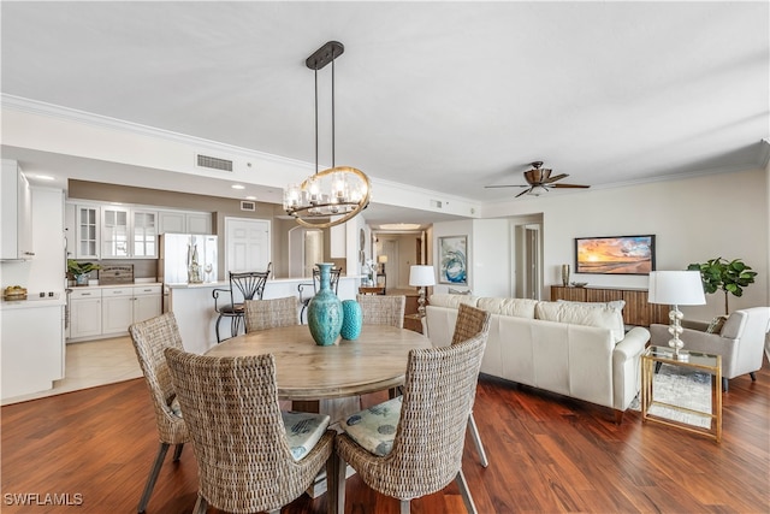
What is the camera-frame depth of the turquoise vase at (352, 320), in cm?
224.6
